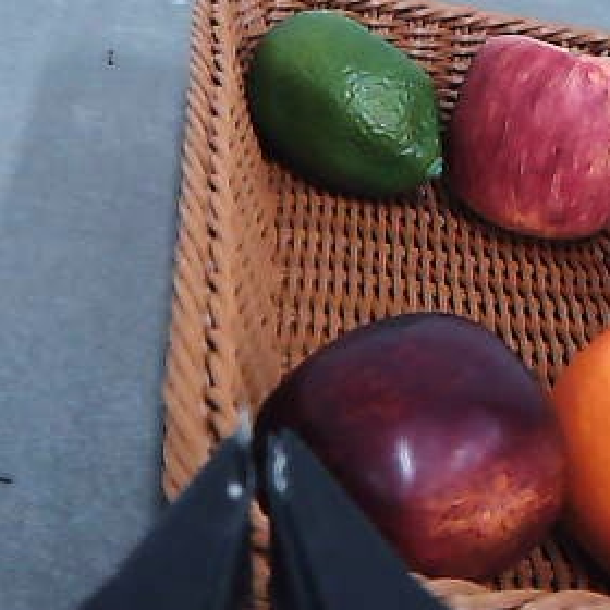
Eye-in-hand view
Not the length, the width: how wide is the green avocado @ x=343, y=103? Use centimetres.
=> 5.8 cm
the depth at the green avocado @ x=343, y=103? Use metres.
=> 0.347 m
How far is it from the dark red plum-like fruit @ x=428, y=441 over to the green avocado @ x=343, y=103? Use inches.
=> 6.7 in
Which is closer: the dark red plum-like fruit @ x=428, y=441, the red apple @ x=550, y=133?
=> The dark red plum-like fruit
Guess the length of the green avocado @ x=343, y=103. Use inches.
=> 3.2 in
